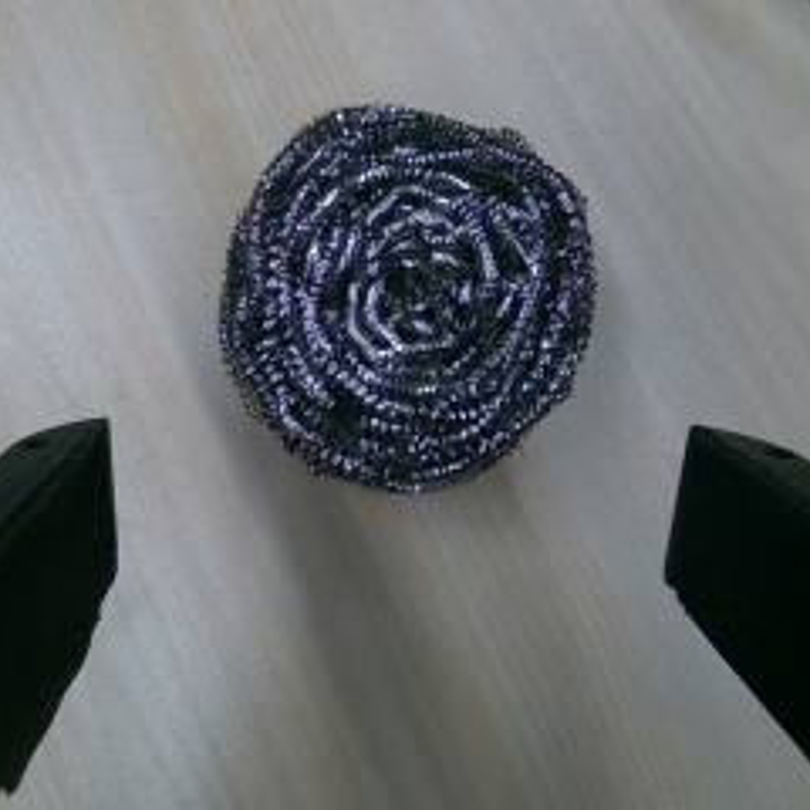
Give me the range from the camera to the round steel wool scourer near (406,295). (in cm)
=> About 10.4 cm.
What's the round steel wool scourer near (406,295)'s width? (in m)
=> roughly 0.054 m
